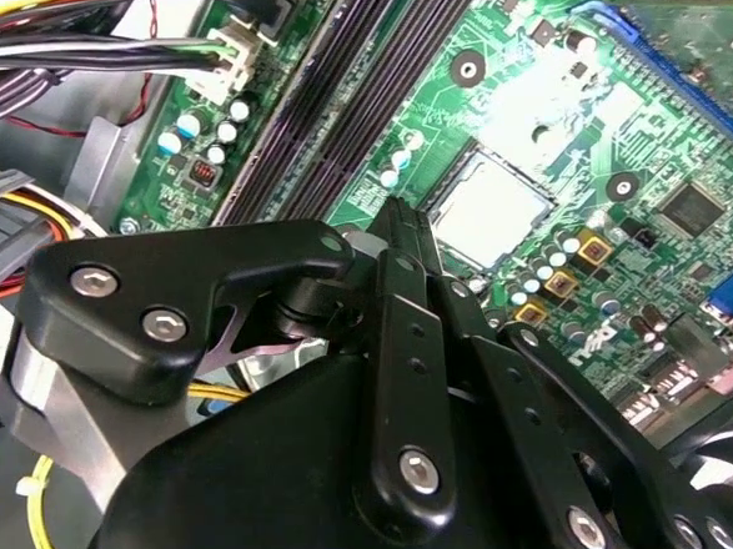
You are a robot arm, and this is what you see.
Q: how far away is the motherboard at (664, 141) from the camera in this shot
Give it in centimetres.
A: 17.8 centimetres.
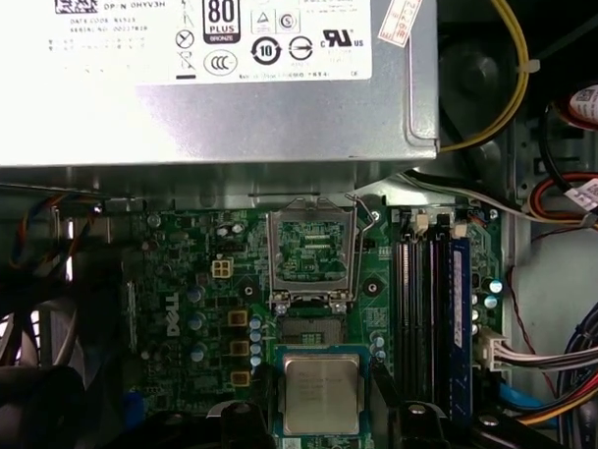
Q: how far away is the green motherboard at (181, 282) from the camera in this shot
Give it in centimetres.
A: 23.5 centimetres.
